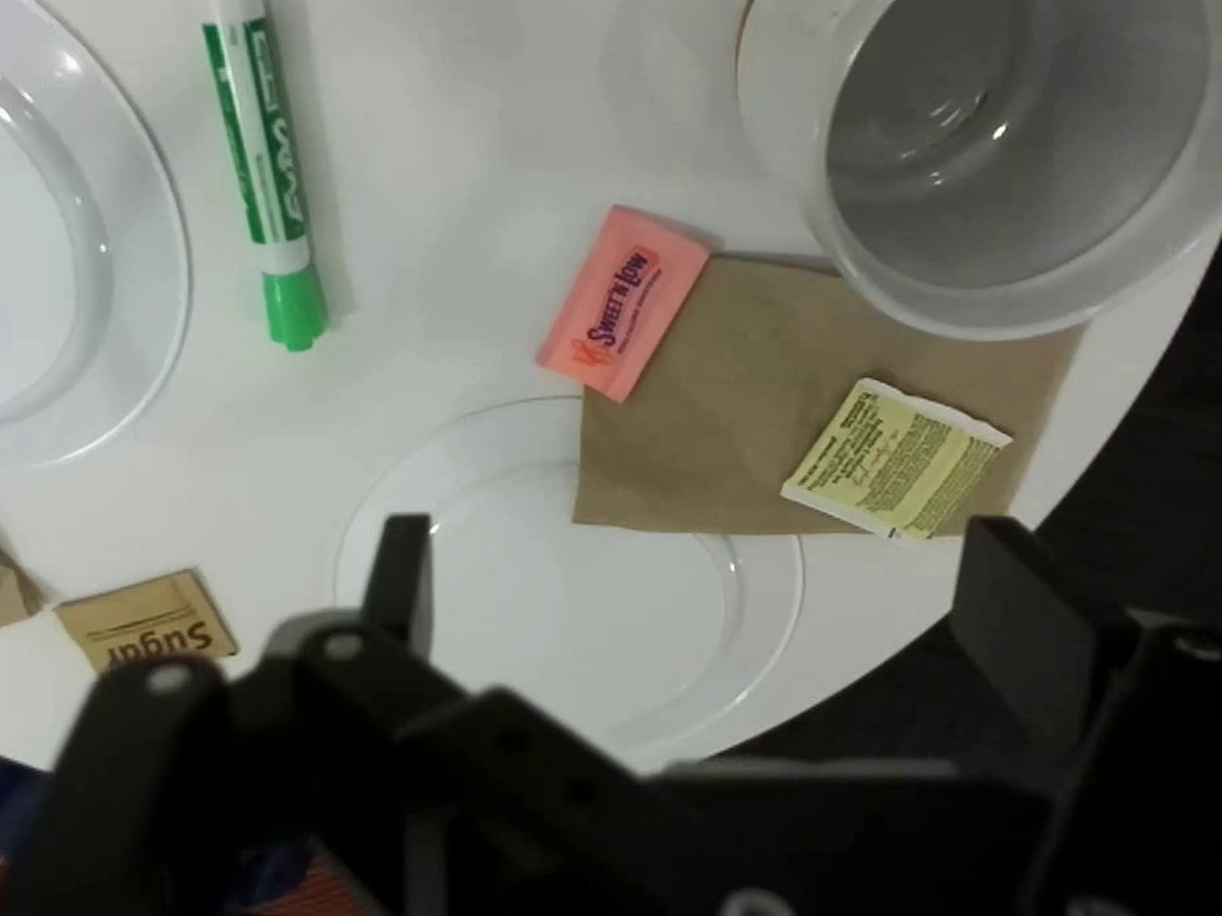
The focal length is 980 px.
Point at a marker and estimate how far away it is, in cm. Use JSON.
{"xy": [262, 130], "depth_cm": 28.6}
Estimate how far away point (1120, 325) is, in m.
0.336
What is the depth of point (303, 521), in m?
0.378
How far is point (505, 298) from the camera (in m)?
0.328
